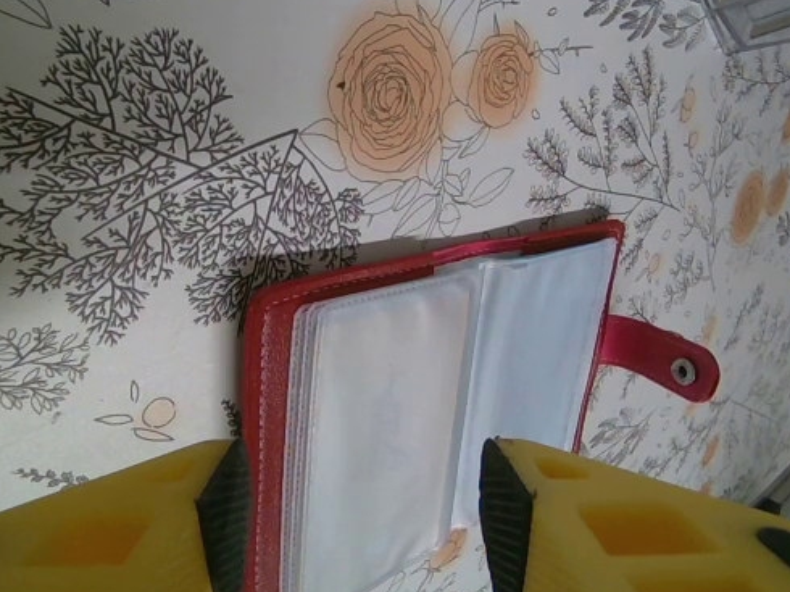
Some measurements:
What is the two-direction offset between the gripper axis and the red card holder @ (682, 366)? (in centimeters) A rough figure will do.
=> 12 cm to the right and 7 cm down
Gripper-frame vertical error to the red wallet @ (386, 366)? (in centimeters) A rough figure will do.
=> 3 cm down
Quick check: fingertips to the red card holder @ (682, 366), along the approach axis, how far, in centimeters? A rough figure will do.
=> about 11 cm
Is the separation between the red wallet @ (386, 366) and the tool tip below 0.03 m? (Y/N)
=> N
